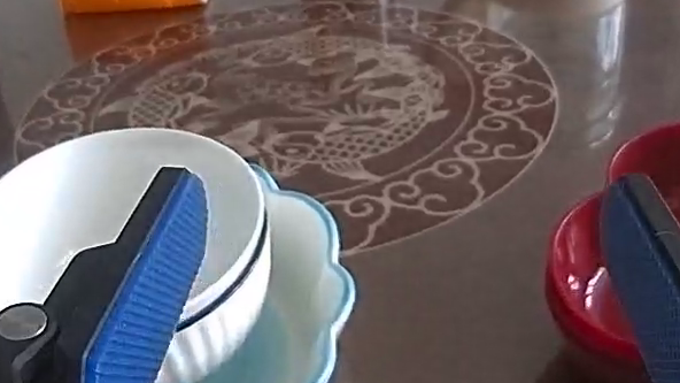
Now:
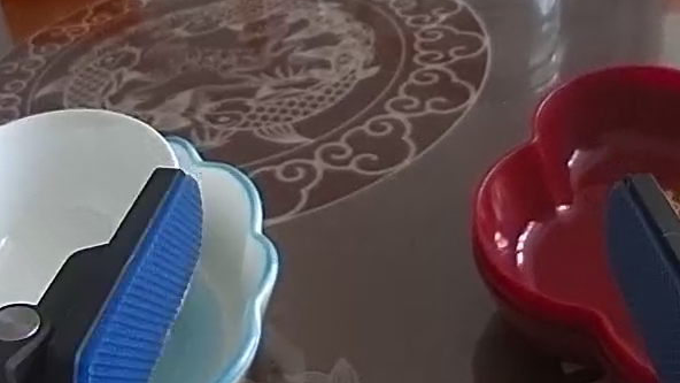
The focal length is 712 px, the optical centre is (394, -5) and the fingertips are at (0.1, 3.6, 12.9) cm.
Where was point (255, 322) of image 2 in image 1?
[329, 352]
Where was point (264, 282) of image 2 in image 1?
[340, 313]
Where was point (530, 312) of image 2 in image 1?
[601, 354]
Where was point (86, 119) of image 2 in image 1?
[163, 139]
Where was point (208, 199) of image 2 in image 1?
[278, 226]
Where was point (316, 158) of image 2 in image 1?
[384, 195]
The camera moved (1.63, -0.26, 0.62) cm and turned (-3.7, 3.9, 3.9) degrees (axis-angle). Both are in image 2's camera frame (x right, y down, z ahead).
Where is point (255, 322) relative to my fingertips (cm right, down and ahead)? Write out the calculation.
Match in image 1: (329, 352)
Lens distortion: too large to triangulate
Depth by eye ≈ 20.7 cm
Right of the camera ≈ -4.4 cm
Down from the camera ≈ 10.4 cm
Offset = (right, down, depth) - fingertips = (-4.4, 10.4, 20.7) - (0.1, 3.6, 12.9) = (-4.5, 6.8, 7.8) cm
Would closing now pinch that exact spot? no
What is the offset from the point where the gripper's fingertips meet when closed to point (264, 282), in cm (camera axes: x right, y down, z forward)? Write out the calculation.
Match in image 1: (340, 313)
Lens distortion: too large to triangulate
Depth by eye ≈ 22.3 cm
Right of the camera ≈ -4.4 cm
Down from the camera ≈ 9.6 cm
Offset = (right, down, depth) - fingertips = (-4.4, 9.6, 22.3) - (0.1, 3.6, 12.9) = (-4.5, 6.0, 9.4) cm
Would closing now pinch that exact spot? no
